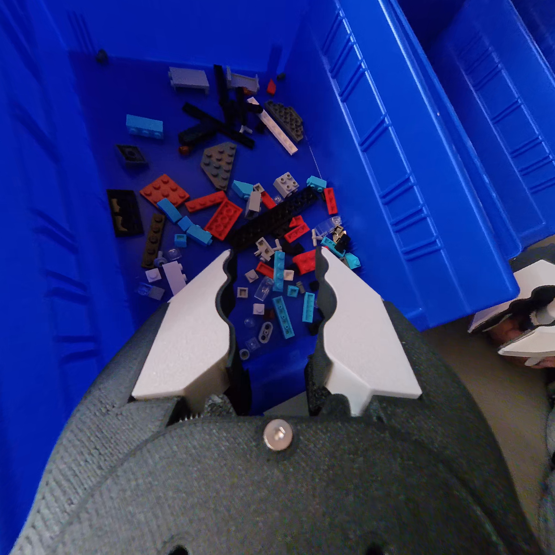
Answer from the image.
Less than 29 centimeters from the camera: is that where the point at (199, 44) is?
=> Yes
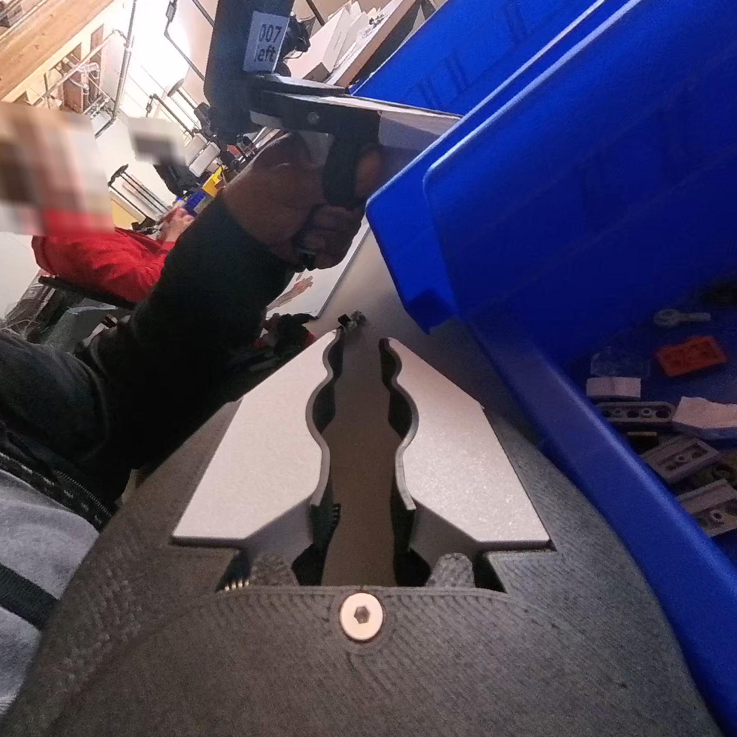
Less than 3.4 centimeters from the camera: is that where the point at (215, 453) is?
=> No
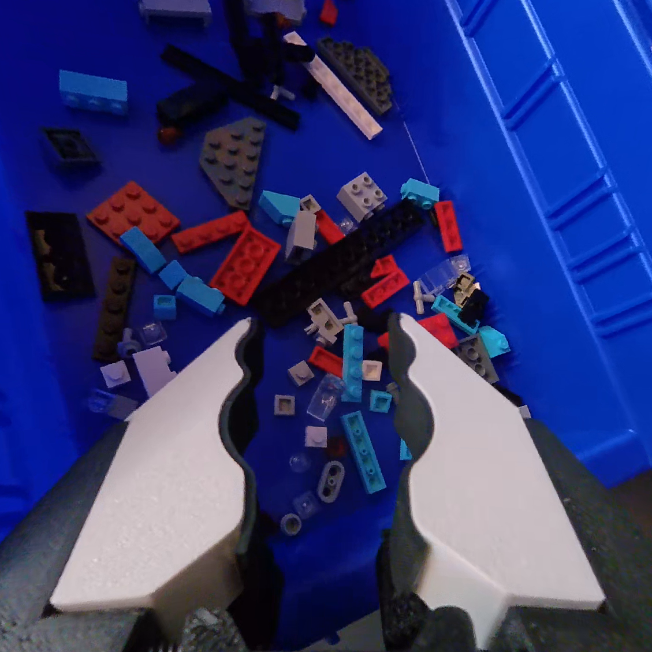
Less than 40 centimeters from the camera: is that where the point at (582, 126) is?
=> Yes
